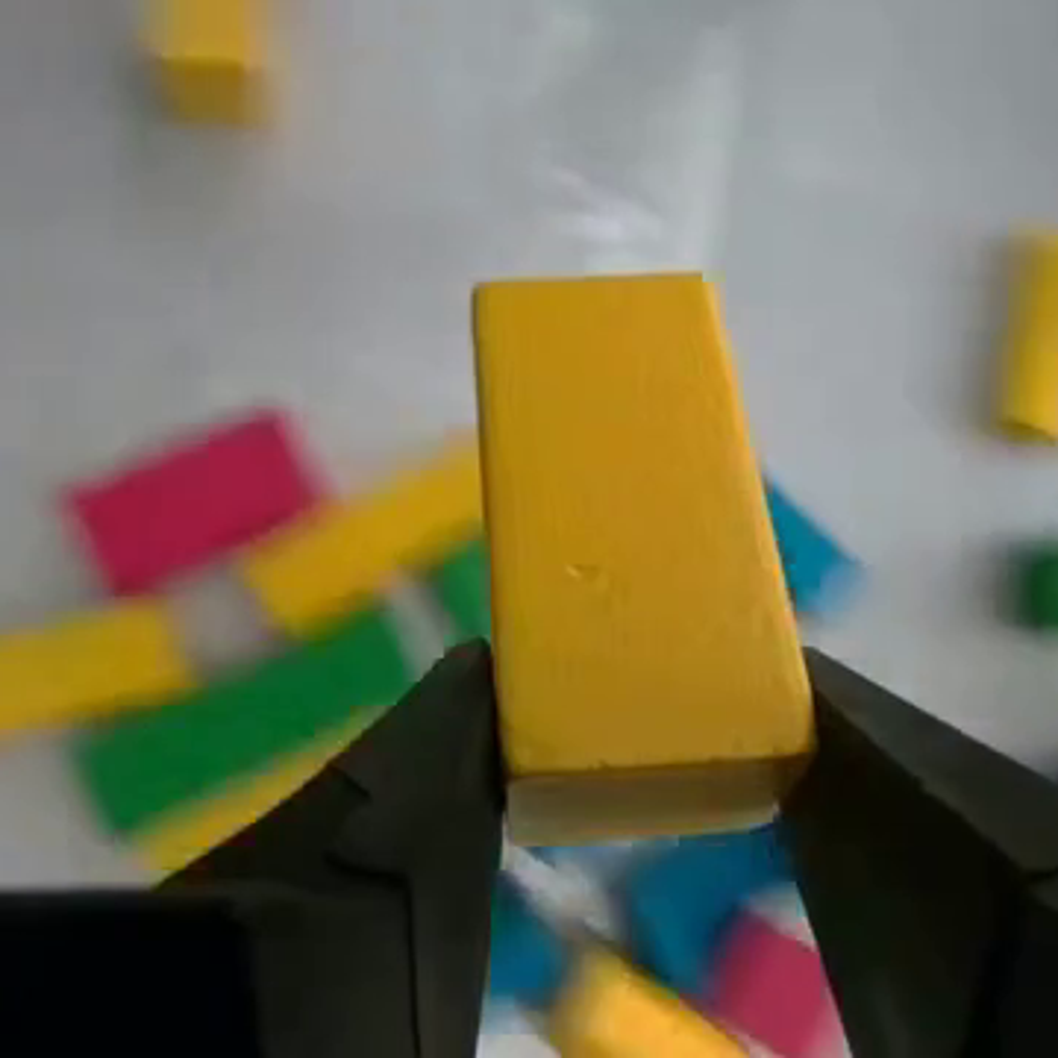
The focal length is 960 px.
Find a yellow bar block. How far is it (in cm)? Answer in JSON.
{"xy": [627, 530], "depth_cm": 9.7}
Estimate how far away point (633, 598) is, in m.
0.093
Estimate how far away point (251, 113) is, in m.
0.290
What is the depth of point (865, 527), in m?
0.323
